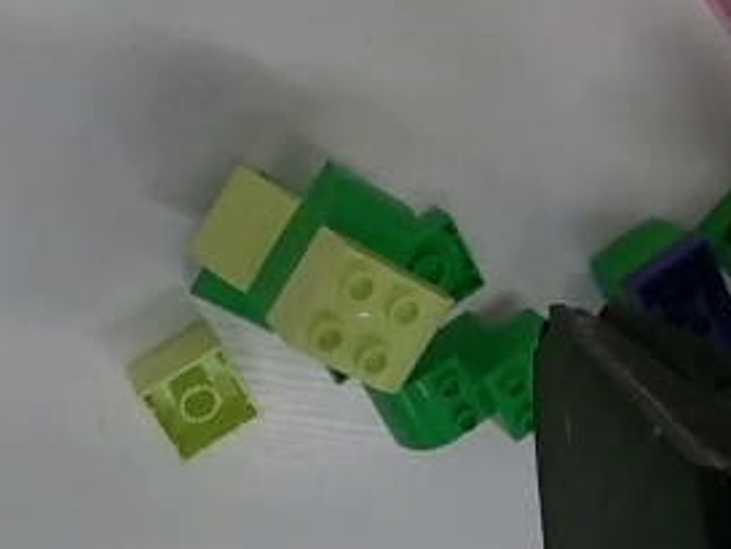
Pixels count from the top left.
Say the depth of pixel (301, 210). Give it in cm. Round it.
~31 centimetres

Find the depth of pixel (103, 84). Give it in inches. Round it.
~12 inches

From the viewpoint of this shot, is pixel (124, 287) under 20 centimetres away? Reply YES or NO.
NO

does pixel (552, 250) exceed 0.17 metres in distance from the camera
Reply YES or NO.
YES

